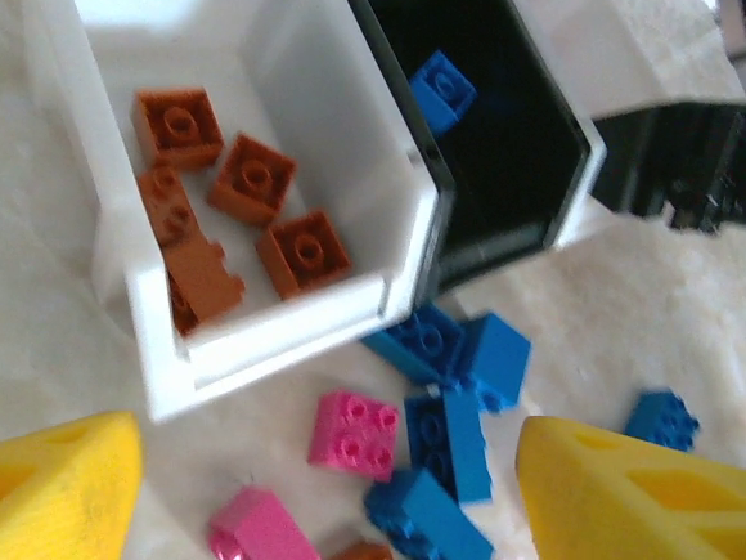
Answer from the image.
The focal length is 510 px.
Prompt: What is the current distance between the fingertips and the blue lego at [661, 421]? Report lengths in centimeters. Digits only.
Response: 31.0

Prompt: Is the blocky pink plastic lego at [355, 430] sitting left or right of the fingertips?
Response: right

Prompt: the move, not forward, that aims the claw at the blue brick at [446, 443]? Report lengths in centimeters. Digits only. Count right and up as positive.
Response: [5.3, -10.5]

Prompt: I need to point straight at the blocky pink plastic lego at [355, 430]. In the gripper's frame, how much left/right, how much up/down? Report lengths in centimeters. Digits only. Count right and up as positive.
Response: [1.1, -8.9]

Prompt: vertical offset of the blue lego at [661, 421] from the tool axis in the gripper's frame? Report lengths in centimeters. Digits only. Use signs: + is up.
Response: -15.8

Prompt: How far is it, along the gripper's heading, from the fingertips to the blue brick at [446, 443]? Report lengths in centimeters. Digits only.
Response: 9.9

